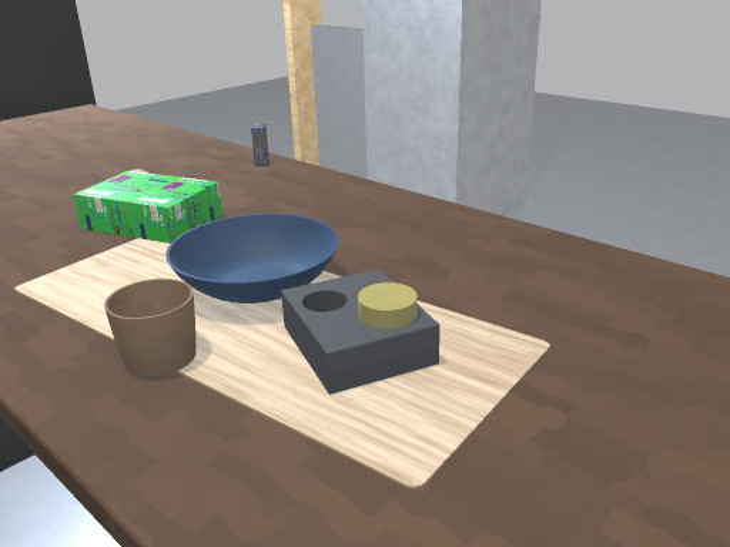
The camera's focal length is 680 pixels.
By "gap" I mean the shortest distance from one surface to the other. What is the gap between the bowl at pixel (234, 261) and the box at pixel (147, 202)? 0.072 meters
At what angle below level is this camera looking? 26 deg
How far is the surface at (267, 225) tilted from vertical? 30 deg
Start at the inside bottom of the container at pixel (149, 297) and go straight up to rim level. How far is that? 0.052 meters
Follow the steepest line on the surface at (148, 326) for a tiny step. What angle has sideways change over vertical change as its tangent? 3 deg
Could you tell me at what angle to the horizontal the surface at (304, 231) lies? 59 deg
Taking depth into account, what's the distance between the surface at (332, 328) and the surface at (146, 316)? 0.143 meters
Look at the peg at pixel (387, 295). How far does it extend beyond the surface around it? 0.016 meters
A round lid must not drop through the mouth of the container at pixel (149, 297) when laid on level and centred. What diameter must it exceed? 0.065 meters
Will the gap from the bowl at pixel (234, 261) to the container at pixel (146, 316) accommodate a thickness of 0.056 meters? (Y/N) N
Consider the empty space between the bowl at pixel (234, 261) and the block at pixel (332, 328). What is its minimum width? 0.011 meters
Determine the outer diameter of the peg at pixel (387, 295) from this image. 0.048 meters
